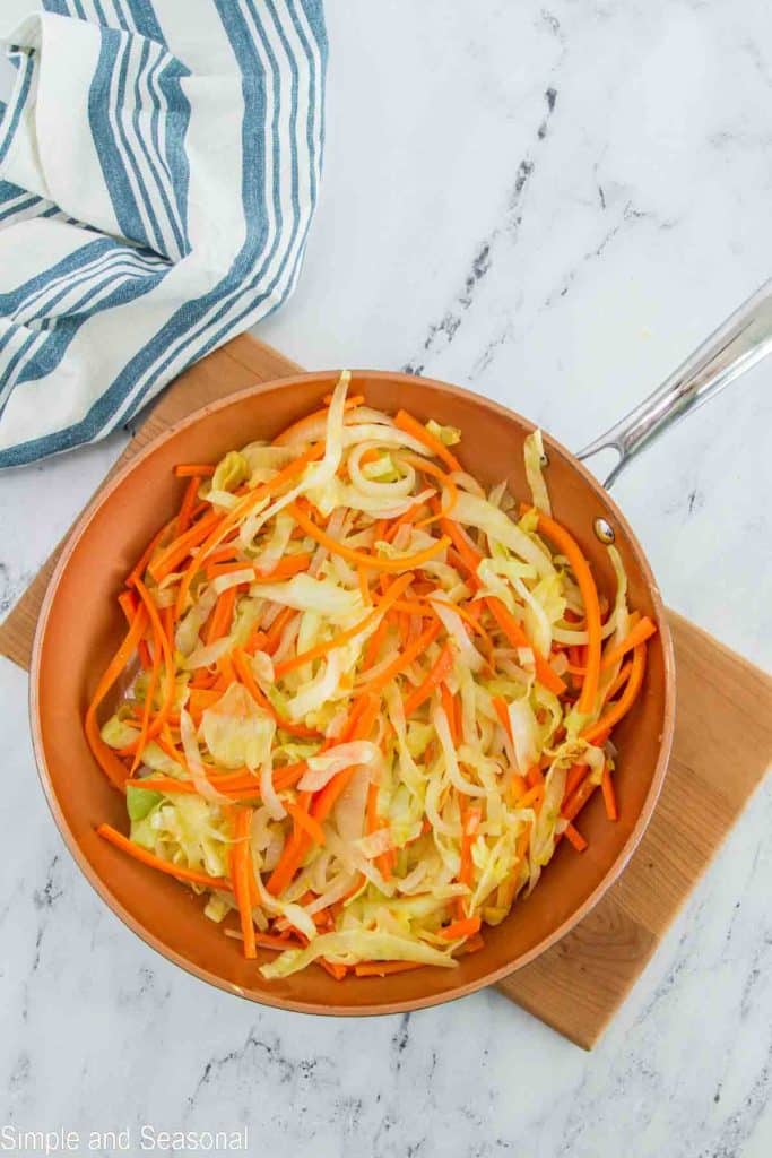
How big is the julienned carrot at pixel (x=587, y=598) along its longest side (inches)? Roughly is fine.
3
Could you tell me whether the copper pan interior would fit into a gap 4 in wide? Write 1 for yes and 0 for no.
0
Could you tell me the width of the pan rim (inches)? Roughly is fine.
10
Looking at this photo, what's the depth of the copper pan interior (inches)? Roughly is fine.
29
